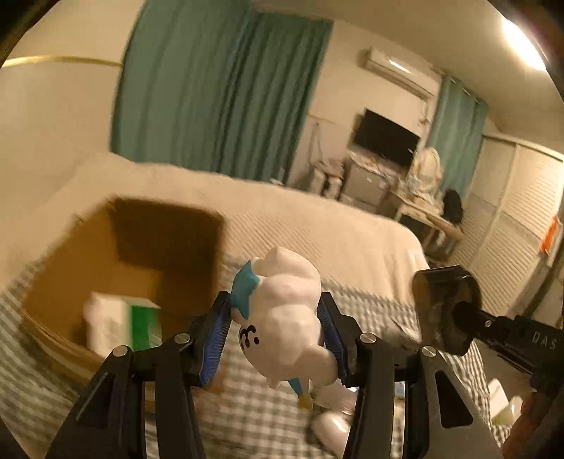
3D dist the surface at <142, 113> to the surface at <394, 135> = 2.380 meters
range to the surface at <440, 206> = 2.062 meters
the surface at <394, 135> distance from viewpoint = 1.939 meters
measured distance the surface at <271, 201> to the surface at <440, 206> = 2.509 meters
